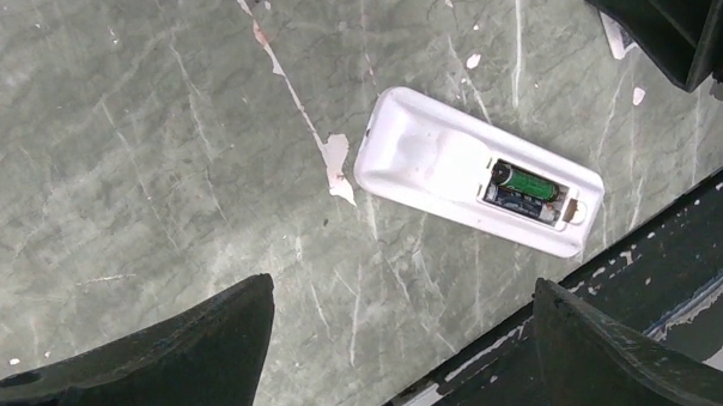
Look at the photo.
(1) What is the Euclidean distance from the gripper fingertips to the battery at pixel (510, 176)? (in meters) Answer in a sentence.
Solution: The battery at pixel (510, 176) is located 0.117 meters from the end effector's fingertips.
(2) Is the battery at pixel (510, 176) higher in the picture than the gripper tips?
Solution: Yes.
